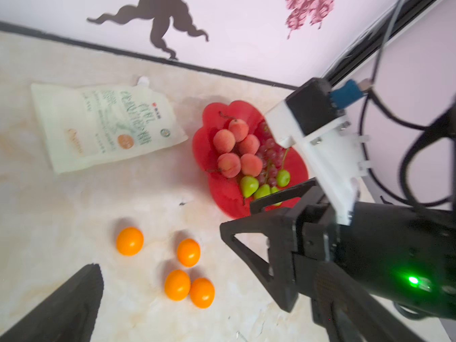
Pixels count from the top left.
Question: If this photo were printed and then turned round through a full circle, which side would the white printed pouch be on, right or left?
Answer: Left.

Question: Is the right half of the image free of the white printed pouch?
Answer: Yes.

